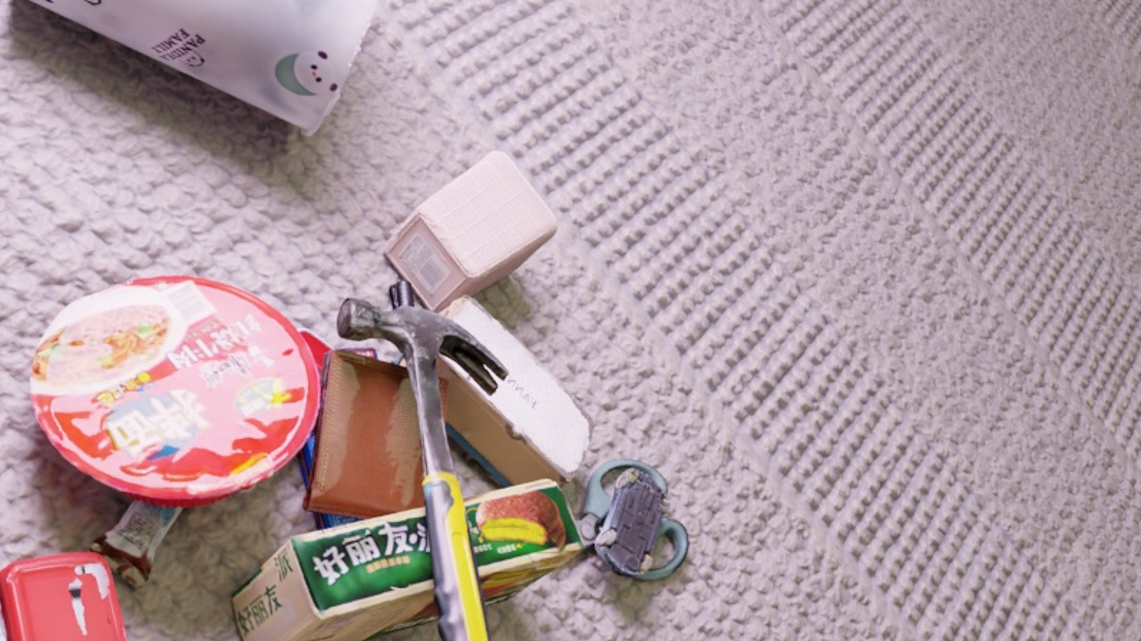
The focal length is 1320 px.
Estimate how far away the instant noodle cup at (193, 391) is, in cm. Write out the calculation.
Opposite edges: (30, 391), (318, 391)
True span ≈ 20.0 cm
Span in the image = 318 − 30 = 288 px
Depth = focal length × true span / span in the image = 1320 × 20.0 / 288 = 91.7 cm
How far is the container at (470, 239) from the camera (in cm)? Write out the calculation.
Opposite edges: (404, 280), (532, 184)
True span ≈ 13.7 cm
Span in the image = √((532 − 404)² + (280 − 184)²) = 160 px
Depth = focal length × true span / span in the image = 1320 × 13.7 / 160 = 113.0 cm
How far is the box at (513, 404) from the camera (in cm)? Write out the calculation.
Opposite edges: (440, 312), (584, 456)
True span ≈ 16.7 cm
Span in the image = √((584 − 440)² + (456 − 312)²) = 204 px
Depth = focal length × true span / span in the image = 1320 × 16.7 / 204 = 108.1 cm
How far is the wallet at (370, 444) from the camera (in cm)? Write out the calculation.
Opposite edges: (363, 355), (363, 518)
True span ≈ 12.2 cm
Span in the image = 518 − 355 = 163 px
Depth = focal length × true span / span in the image = 1320 × 12.2 / 163 = 98.8 cm
